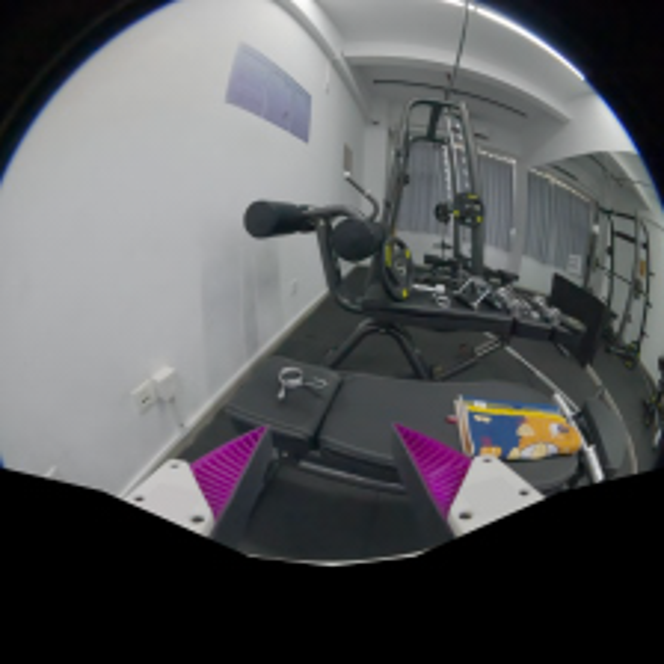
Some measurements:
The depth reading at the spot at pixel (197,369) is 103.6 cm.
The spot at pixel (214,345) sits 114.3 cm from the camera.
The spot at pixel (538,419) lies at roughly 45.1 cm from the camera.
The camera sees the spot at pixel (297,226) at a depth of 102.9 cm.
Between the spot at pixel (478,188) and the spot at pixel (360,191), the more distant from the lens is the spot at pixel (478,188).
